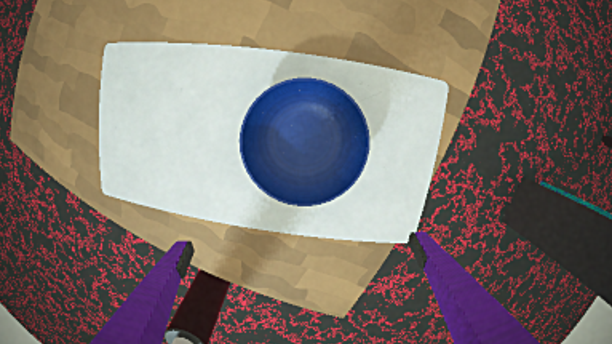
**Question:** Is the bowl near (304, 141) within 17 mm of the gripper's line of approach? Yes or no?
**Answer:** No

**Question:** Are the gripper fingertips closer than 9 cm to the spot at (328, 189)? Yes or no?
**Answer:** No

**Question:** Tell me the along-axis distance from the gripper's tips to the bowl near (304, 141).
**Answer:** About 215 mm

